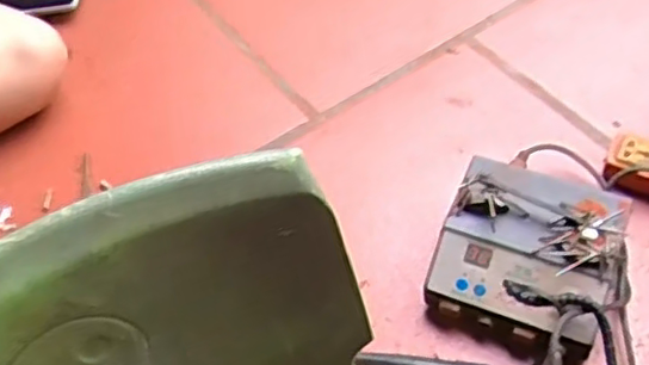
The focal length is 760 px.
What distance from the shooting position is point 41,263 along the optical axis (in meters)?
0.329

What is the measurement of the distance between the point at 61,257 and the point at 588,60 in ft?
2.802

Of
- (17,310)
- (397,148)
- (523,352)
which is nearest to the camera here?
(17,310)

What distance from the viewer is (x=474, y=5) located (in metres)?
1.085

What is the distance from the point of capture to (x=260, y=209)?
36.3cm

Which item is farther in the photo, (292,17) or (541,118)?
(292,17)

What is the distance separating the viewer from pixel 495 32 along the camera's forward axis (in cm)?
106.9

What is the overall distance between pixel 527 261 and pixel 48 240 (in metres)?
0.540

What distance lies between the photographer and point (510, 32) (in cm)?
106.3

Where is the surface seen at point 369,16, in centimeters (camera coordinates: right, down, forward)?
(6.5, -24.0, 108.7)

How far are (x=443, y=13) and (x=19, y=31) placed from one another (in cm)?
57.8

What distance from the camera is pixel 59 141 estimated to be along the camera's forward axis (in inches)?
40.57

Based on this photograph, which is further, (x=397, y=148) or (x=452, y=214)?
(x=397, y=148)

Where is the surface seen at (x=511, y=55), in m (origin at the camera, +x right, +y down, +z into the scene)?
(0.263, -0.179, 1.061)

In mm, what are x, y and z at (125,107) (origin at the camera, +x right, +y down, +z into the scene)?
(-275, -103, 1049)

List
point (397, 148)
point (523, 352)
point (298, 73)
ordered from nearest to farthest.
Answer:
1. point (523, 352)
2. point (397, 148)
3. point (298, 73)

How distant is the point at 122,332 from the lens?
370 millimetres

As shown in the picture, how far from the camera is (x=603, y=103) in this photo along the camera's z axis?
0.974 meters

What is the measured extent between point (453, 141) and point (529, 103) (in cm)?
12.0

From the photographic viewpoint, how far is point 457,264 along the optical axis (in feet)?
2.562

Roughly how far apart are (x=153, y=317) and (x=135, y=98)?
72.4cm

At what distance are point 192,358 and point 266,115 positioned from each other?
0.620m

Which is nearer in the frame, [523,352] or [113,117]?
[523,352]
